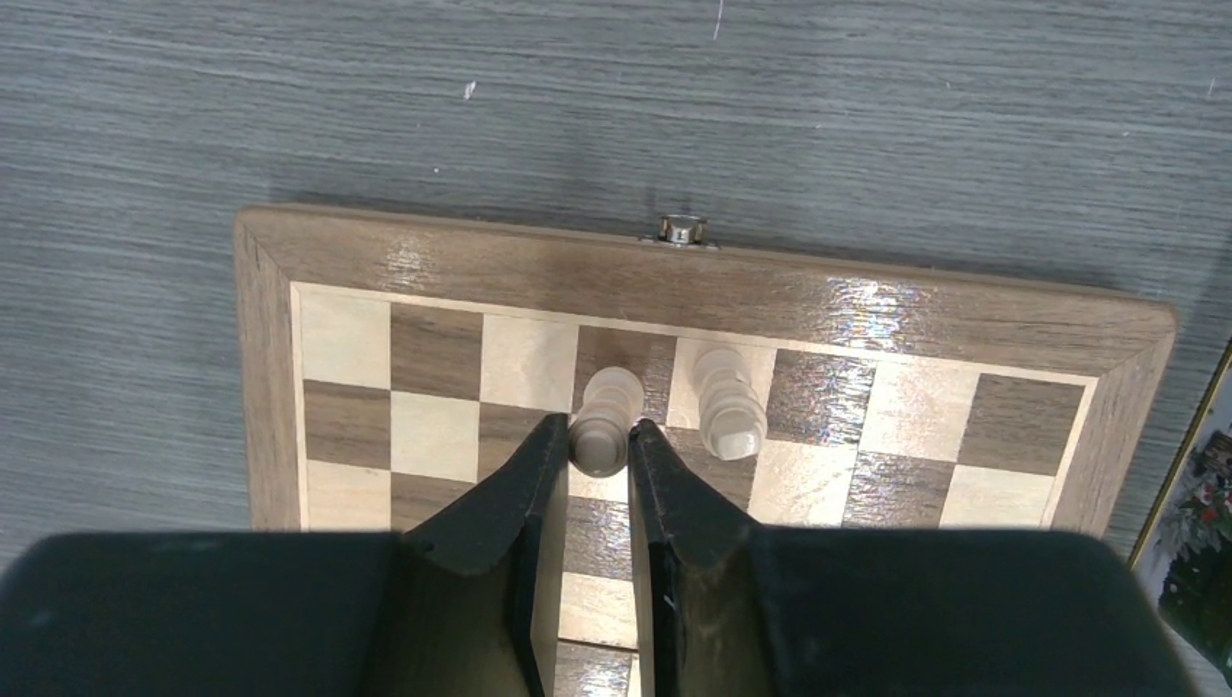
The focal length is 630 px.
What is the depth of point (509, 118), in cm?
20.5
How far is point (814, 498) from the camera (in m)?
0.204
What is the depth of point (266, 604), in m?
0.031
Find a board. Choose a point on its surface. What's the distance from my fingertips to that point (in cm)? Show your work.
Where the fingertips would meet: at (595, 432), depth ≈ 14.9 cm
Board: at (433, 330), depth ≈ 20.2 cm
Forward = object depth − fingertip depth = 20.2 − 14.9 = 5.3 cm
Right of the fingertips ≈ -5.3 cm
Down from the fingertips ≈ -2.6 cm
Distance = √(forward² + right² + down²) = √(5.3² + (-5.3)² + (-2.6)²) = 7.9 cm
